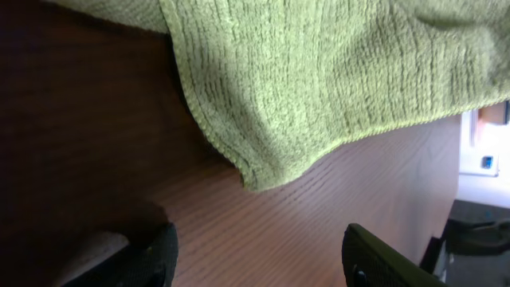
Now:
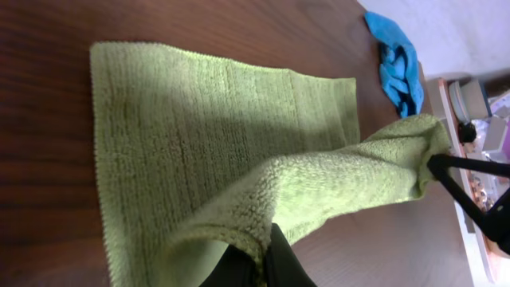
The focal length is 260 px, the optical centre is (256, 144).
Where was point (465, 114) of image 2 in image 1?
out of view
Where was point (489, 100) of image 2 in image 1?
out of view
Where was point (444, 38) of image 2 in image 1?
out of view
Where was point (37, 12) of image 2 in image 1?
out of view
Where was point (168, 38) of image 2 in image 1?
out of view
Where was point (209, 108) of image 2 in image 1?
out of view
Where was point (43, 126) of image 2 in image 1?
out of view
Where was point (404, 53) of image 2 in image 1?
out of view
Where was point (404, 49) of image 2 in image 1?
out of view
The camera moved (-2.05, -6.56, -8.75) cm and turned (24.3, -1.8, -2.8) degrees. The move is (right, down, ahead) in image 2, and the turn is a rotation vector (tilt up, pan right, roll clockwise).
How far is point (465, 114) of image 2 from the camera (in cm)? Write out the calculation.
Match in image 1: out of view, so can't triangulate
Depth ~ 104.2 cm
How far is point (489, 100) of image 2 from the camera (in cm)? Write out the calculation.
Match in image 1: out of view, so can't triangulate
Depth ~ 113.4 cm
